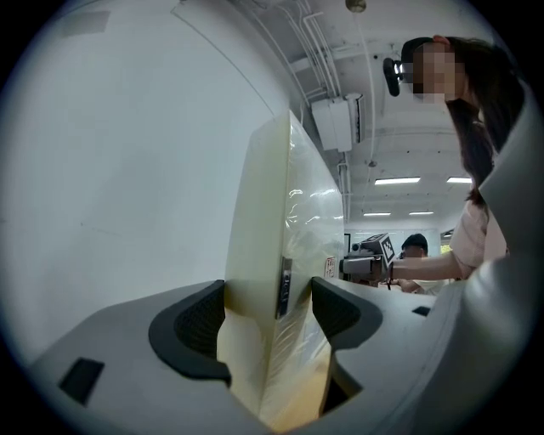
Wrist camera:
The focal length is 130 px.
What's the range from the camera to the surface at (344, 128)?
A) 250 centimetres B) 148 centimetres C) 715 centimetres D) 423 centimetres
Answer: B
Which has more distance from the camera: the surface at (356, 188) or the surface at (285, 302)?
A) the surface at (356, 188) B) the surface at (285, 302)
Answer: A
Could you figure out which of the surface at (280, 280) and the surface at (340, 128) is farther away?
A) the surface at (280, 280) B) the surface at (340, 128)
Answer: B
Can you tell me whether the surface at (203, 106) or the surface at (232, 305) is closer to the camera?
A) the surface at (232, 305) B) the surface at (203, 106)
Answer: A
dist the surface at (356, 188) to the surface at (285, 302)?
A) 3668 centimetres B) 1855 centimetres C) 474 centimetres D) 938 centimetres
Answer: C
